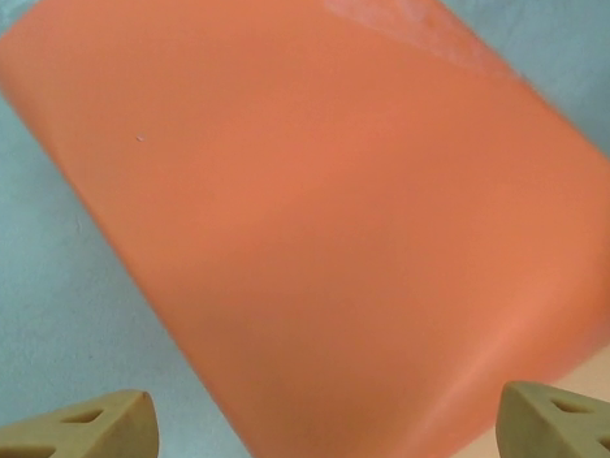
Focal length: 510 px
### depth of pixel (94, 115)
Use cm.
About 18.4 cm

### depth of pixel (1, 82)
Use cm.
About 19.9 cm

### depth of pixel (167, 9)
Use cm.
About 18.8 cm

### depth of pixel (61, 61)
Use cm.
About 19.1 cm

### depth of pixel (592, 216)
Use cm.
About 16.0 cm

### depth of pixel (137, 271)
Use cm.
About 17.1 cm

